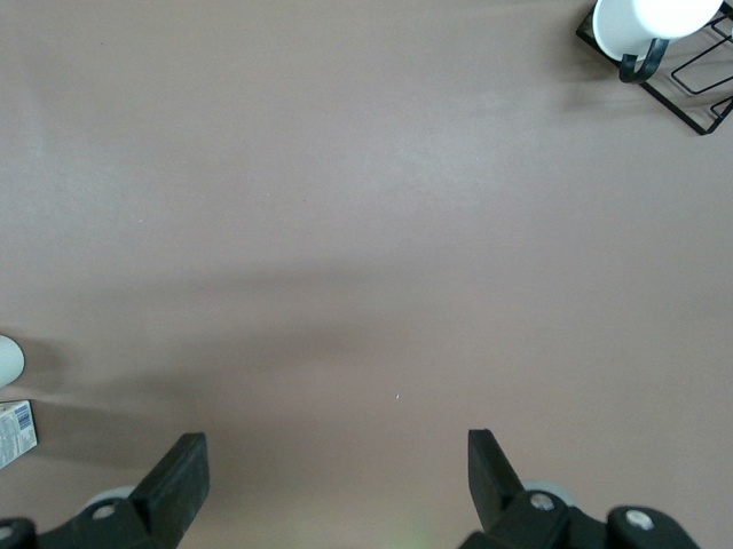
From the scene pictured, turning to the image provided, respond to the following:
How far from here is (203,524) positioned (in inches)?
27.30

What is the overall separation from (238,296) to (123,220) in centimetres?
19.2

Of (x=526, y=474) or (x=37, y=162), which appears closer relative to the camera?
(x=37, y=162)

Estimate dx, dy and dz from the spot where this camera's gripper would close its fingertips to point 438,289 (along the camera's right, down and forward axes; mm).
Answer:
(108, -40, 465)

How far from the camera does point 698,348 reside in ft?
2.10

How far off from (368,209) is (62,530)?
1.751 feet

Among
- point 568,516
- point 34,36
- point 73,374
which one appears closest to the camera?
point 568,516

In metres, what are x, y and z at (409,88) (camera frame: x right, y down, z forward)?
(0.053, -0.249, 0.584)

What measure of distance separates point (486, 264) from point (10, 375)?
0.69 m

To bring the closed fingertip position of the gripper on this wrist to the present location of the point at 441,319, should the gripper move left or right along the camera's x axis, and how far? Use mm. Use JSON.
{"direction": "right", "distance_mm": 114}

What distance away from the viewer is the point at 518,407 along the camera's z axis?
0.66 metres

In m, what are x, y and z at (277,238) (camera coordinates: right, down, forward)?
(-0.128, -0.053, 0.618)

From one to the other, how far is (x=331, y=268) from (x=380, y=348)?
0.448ft

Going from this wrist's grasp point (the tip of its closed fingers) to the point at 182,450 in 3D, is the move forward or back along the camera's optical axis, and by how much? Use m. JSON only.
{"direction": "back", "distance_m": 0.030}

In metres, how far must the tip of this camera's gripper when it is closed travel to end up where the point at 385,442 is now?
0.54

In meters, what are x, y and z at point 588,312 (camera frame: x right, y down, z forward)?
(0.313, 0.052, 0.632)

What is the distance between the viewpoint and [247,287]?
63.0cm

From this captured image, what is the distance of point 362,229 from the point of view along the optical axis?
2.019ft

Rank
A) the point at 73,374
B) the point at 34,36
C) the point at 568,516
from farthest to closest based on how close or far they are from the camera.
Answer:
the point at 73,374 > the point at 34,36 > the point at 568,516

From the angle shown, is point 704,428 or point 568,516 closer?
point 568,516

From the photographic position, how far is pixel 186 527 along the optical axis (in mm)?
132

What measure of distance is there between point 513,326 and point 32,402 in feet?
2.38

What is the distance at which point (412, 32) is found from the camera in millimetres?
573

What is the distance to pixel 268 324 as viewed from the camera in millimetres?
639

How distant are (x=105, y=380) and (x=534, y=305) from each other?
63.9 centimetres

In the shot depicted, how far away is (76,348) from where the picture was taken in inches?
25.50

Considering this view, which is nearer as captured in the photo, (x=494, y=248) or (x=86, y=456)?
(x=494, y=248)
